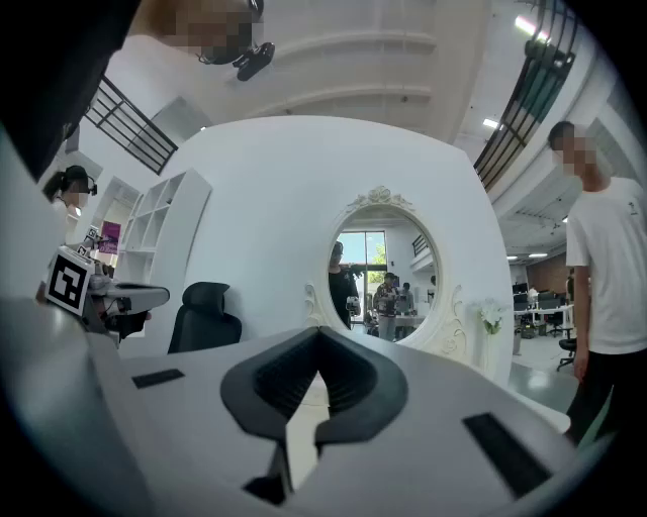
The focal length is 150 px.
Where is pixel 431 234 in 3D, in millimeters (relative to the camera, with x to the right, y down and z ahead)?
(449, -84, 551)

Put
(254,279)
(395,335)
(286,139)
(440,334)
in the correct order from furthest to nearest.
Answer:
(286,139) → (254,279) → (395,335) → (440,334)

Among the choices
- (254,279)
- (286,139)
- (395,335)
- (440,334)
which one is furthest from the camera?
(286,139)

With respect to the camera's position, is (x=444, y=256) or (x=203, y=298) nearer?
(x=444, y=256)

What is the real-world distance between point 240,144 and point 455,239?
178.8cm

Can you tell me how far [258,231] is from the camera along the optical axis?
794 mm

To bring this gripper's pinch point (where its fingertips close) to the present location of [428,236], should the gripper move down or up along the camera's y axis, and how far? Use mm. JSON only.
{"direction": "up", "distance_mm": 131}

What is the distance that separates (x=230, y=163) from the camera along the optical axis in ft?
3.568

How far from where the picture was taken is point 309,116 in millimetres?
1068

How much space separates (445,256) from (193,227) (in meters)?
1.493

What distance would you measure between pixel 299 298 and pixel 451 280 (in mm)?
626

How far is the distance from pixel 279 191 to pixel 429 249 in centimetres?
84.4

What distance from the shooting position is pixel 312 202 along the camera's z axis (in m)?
0.772

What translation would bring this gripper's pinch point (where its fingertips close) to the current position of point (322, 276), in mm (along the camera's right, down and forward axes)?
(10, 31, 494)

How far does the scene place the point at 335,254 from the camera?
26.65 inches

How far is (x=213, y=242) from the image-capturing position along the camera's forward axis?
0.853m

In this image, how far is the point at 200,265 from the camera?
2.721 ft

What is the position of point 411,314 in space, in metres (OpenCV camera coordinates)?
(0.367, 0.244, 0.551)

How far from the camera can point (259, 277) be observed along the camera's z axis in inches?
28.17

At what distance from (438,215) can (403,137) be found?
2.052 feet

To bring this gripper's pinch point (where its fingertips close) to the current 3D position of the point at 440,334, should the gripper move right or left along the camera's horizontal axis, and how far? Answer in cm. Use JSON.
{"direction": "right", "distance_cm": 44.4}

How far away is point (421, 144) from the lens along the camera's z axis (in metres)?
0.758

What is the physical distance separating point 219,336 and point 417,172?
4.230 feet

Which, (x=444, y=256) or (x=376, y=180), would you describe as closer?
(x=444, y=256)

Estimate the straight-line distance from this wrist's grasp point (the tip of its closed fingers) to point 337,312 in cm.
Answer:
53.2

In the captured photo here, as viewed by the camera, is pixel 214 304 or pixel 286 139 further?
pixel 286 139

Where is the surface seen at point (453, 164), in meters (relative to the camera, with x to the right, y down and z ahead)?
(0.795, -0.553, 0.674)
